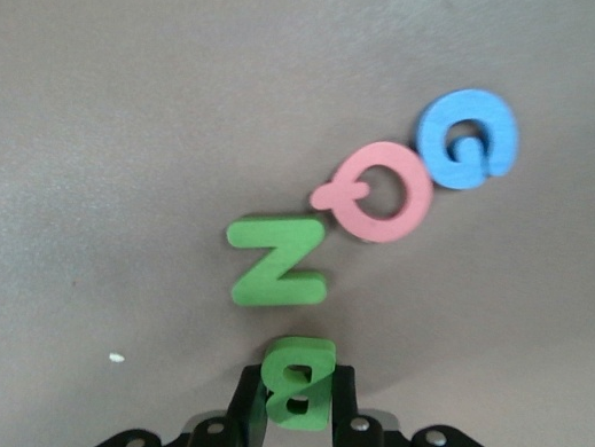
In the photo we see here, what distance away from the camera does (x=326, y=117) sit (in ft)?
0.481

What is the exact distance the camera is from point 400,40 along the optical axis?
0.141m

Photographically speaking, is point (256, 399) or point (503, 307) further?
point (503, 307)

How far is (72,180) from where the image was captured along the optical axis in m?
0.153

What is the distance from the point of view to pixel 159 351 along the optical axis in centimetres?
16.6

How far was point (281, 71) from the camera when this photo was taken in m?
0.144

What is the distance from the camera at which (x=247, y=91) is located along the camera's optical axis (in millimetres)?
145

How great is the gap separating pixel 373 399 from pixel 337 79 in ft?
0.390

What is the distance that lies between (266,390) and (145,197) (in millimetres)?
78

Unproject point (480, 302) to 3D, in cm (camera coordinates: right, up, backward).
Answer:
(6.8, -2.9, -16.0)

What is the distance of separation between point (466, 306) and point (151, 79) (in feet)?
0.440

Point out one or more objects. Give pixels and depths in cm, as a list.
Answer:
- green Z-shaped letter (278,261): 14.9 cm

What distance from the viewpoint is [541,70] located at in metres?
0.142

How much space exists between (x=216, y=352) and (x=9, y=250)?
7.9 cm

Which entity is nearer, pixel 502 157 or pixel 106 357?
pixel 502 157

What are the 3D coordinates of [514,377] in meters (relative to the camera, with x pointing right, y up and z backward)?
(0.085, -0.060, -0.166)

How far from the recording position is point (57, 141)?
150 millimetres

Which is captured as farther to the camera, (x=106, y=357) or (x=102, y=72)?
(x=106, y=357)
